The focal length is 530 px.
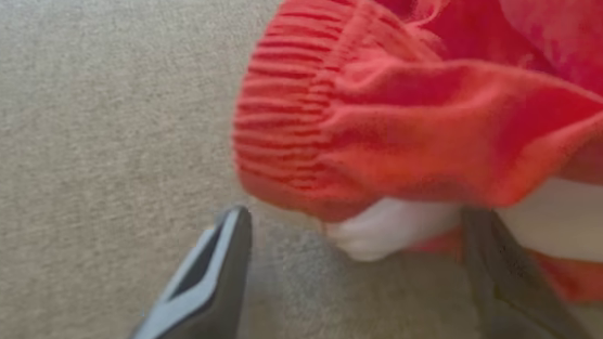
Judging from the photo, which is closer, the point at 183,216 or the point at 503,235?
the point at 503,235

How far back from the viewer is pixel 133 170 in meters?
0.12

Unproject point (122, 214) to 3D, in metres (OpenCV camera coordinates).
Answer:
(-0.036, 0.009, 0.113)

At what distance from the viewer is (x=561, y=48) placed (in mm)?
93

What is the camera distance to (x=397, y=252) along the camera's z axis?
0.10 m

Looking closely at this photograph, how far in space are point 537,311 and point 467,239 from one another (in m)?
0.02

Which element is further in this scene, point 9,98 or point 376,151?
point 9,98

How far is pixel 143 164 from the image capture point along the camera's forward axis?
0.12 metres

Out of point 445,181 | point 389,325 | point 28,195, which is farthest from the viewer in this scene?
point 28,195

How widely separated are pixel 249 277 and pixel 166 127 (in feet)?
0.15

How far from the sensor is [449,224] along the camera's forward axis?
0.10m

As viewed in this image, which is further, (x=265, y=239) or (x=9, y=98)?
(x=9, y=98)

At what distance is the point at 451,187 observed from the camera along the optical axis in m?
0.08

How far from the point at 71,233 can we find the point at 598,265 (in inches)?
4.00

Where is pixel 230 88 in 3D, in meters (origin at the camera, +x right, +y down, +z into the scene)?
(-0.018, -0.021, 0.135)

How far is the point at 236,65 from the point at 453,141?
3.13 inches

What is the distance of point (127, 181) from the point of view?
0.388 feet

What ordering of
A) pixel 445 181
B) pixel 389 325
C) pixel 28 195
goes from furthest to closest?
pixel 28 195, pixel 389 325, pixel 445 181

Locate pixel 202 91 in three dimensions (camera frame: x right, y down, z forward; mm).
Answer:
(-25, -20, 135)

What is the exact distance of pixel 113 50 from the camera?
0.15 metres

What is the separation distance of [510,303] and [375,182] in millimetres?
26

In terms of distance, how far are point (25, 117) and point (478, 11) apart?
0.11 metres

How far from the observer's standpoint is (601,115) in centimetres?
7.4
